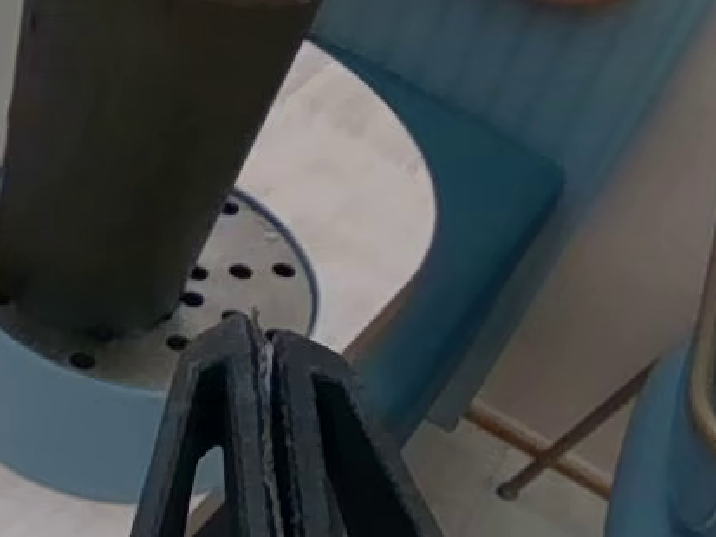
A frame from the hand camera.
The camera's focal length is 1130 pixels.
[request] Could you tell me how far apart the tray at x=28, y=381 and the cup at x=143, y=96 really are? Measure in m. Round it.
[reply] Straight line: 0.10 m.
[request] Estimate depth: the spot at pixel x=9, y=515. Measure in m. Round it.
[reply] About 0.34 m from the camera.
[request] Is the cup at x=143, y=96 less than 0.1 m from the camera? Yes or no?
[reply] no
